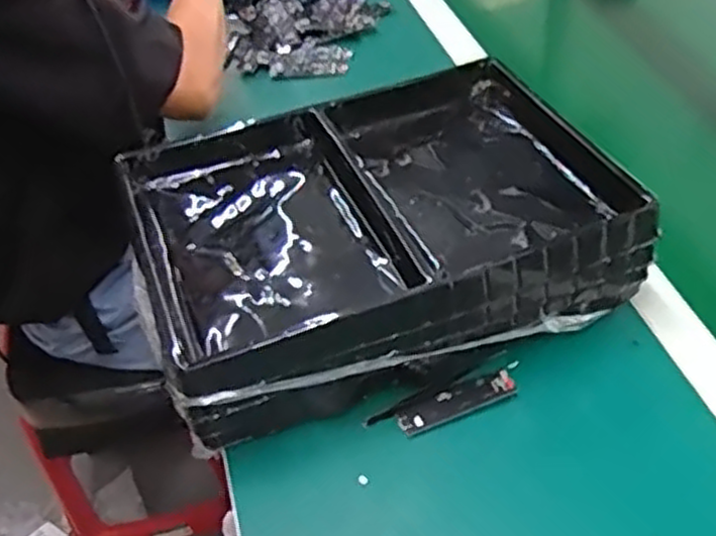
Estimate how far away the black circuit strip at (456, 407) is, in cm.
57.1
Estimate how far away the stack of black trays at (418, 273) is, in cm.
64.8
